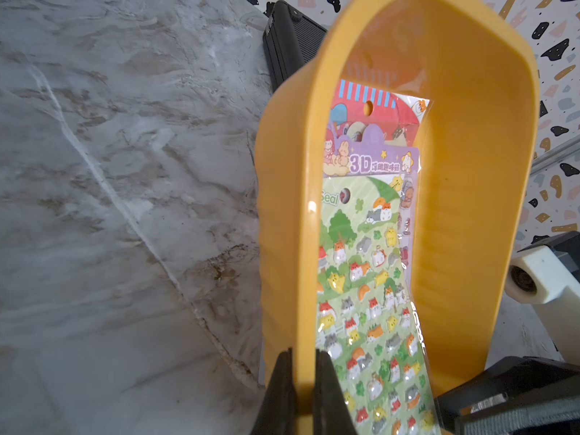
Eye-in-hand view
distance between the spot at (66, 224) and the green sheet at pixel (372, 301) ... 201 mm.
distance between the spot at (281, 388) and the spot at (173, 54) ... 326 mm.
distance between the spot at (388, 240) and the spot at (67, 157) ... 230 mm.
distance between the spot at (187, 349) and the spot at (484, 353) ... 204 mm.
